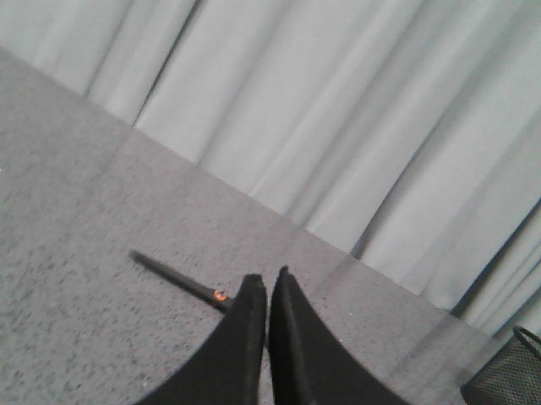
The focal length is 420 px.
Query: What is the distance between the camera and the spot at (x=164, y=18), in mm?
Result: The depth is 536 mm.
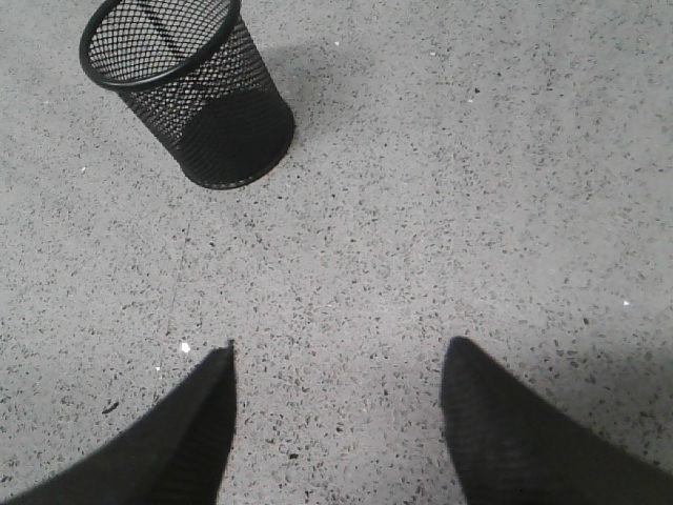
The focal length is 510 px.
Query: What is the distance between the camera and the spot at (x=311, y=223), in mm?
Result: The depth is 296 mm.
